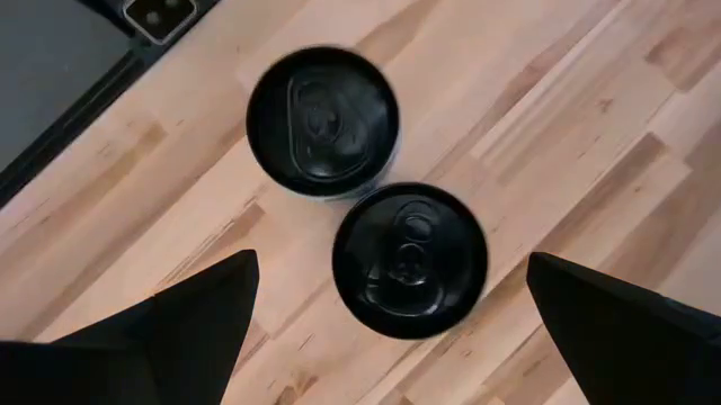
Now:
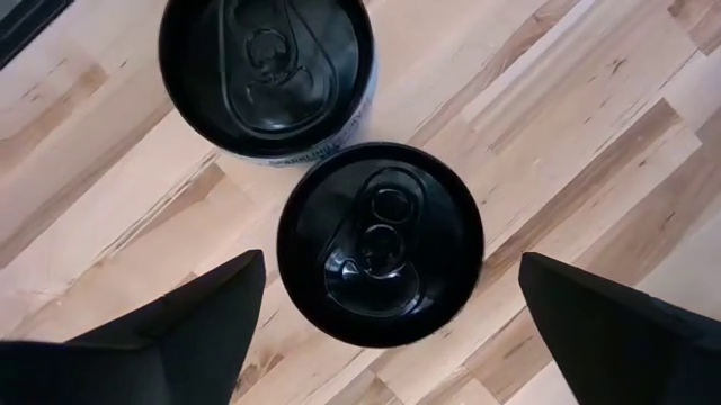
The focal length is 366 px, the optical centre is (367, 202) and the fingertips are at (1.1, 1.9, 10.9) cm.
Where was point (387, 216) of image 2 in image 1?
[414, 237]
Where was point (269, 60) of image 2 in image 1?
[324, 126]
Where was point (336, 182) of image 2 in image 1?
[373, 214]
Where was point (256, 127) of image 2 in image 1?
[314, 175]
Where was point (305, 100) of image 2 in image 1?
[350, 153]
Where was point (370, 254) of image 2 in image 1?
[402, 267]
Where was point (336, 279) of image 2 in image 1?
[375, 284]
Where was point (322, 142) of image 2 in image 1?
[363, 184]
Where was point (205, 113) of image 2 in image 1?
[276, 165]
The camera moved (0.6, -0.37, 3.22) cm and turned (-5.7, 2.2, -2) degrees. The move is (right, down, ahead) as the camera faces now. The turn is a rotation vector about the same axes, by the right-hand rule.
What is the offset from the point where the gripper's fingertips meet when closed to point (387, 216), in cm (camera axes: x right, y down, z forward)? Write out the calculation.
In image 1: (414, 237)
Lens distortion: small
With the camera's turn undone = (414, 237) rotated by (5.7, -2.2, 2) degrees = (399, 202)
Parallax in y = 202 - 216 = -14 px
Pixels from centre = 202 - 202 = 0 px
Depth = (focal length * move down - pixels from centre * move ahead) / parallax = (366 * (-0.37) - 0 * 3.22) / (-14) = (-135.42 - 0) / (-14) = -135.42 / (-14) = 9.7 cm
Right of the camera = (x - centre x) * depth / focal length = (387 - 367) * 9.7 / 366 = 0.5 cm
Down from the camera = (y - centre y) * depth / focal length = (216 - 202) * 9.7 / 366 = 0.4 cm
From the fingertips = (right, down, depth) - fingertips = (0.5, 0.4, 9.7) - (1.1, 1.9, 10.9) = (-0.6, -1.5, -1.2) cm
Is that point where the fingertips would close? no
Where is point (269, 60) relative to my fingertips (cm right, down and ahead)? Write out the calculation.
In image 1: (324, 126)
Lens distortion: small
With the camera's turn undone = (324, 126) rotated by (5.7, -2.2, 2) degrees = (312, 85)
Parallax in x = 312 - 269 = 43 px
Pixels from centre = 312 - 367 = -55 px
Depth = (focal length * move right - pixels from centre * move ahead) / parallax = (366 * 0.6 - (-55) * 3.22) / 43 = (219.6 - (-177.1)) / 43 = 396.7 / 43 = 9.2 cm
Right of the camera = (x - centre x) * depth / focal length = (269 - 367) * 9.2 / 366 = -2.5 cm
Down from the camera = (y - centre y) * depth / focal length = (60 - 202) * 9.2 / 366 = -3.6 cm
From the fingertips = (right, down, depth) - fingertips = (-2.5, -3.6, 9.2) - (1.1, 1.9, 10.9) = (-3.6, -5.5, -1.7) cm
Is that point where the fingertips would close? no
